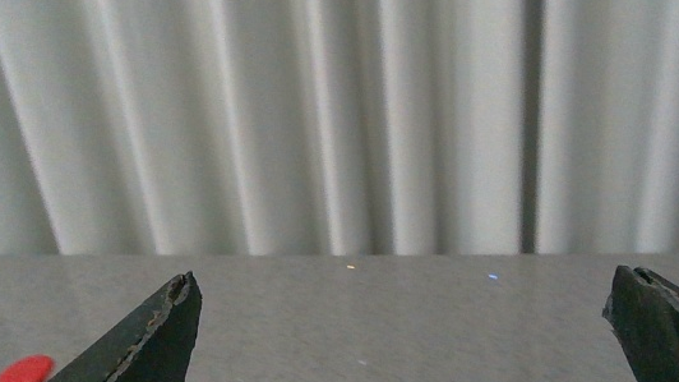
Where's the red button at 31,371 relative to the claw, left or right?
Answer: left
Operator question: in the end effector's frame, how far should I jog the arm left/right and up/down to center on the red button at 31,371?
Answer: 23.9 centimetres to the left / 24.0 centimetres down
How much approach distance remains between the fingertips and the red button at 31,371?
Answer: 16.8 centimetres
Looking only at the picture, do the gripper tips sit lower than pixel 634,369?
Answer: no
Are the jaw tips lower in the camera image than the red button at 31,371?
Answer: no
